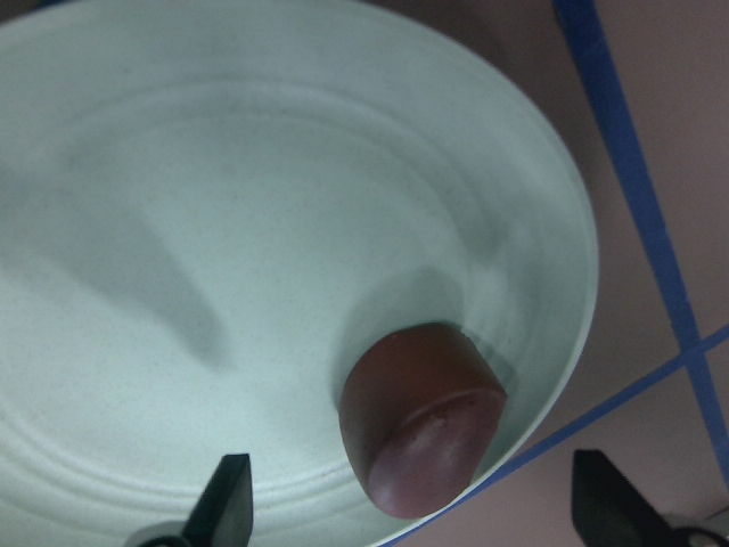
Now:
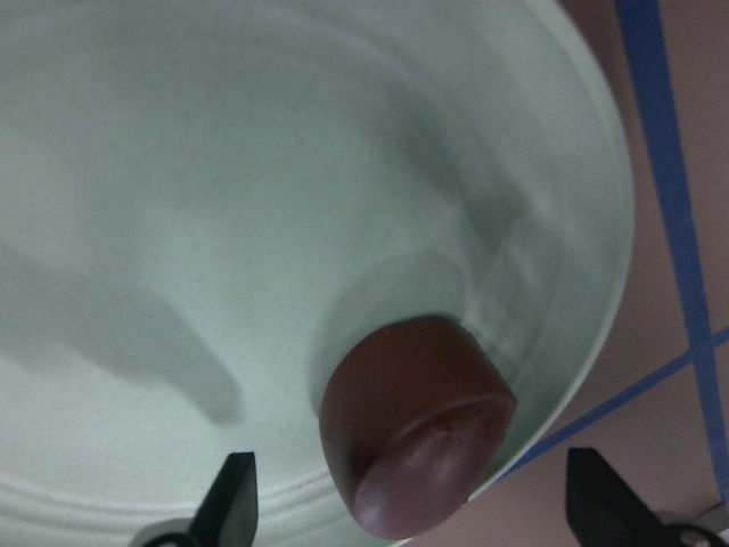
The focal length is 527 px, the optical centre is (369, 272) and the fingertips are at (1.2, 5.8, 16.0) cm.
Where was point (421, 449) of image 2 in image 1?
[423, 435]
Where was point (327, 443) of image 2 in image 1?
[345, 432]
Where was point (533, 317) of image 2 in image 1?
[523, 324]
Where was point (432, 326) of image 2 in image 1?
[433, 331]
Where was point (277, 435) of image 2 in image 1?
[303, 428]
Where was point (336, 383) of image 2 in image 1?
[352, 381]
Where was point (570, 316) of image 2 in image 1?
[553, 322]
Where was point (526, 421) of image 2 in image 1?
[522, 414]
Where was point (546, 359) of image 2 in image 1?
[536, 360]
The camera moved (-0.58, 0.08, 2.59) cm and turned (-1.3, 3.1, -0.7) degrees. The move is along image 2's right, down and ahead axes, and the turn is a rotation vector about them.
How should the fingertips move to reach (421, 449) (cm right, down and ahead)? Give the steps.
Same point in image 1: (423, 435)
Lens distortion: small
With the camera's turn undone = (423, 435) rotated by (1.3, -3.1, 0.7) degrees = (392, 422)
Parallax in x = 392 − 421 = -29 px
Pixels from centre = 392 − 369 = 23 px
Depth = (focal length × move right − pixels from centre × move ahead) ÷ parallax = (527 × (-0.58) − 23 × 2.59) ÷ (-29) = (-305.66 − 59.57) ÷ (-29) = -365.23 ÷ (-29) = 12.6 cm
Right of the camera = (x − centre x) × depth ÷ focal length = (421 − 369) × 12.6 ÷ 527 = 1.2 cm
Down from the camera = (y − centre y) × depth ÷ focal length = (449 − 272) × 12.6 ÷ 527 = 4.2 cm
Offset = (right, down, depth) − fingertips = (1.2, 4.2, 12.6) − (1.2, 5.8, 16.0) = (0.0, -1.6, -3.4) cm
Between the fingers? no
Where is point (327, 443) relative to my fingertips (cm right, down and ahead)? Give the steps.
Same point in image 1: (345, 432)
Lens distortion: small
With the camera's turn undone = (345, 432) rotated by (1.3, -3.1, 0.7) degrees = (315, 419)
Parallax in y = 419 − 443 = -24 px
Pixels from centre = 419 − 272 = 147 px
Depth = (focal length × move down − pixels from centre × move ahead) ÷ parallax = (527 × 0.08 − 147 × 2.59) ÷ (-24) = (42.16 − 380.73) ÷ (-24) = -338.57 ÷ (-24) = 14.1 cm
Right of the camera = (x − centre x) × depth ÷ focal length = (327 − 369) × 14.1 ÷ 527 = -1.1 cm
Down from the camera = (y − centre y) × depth ÷ focal length = (443 − 272) × 14.1 ÷ 527 = 4.6 cm
Offset = (right, down, depth) − fingertips = (-1.1, 4.6, 14.1) − (1.2, 5.8, 16.0) = (-2.3, -1.2, -1.9) cm
Between the fingers? maybe
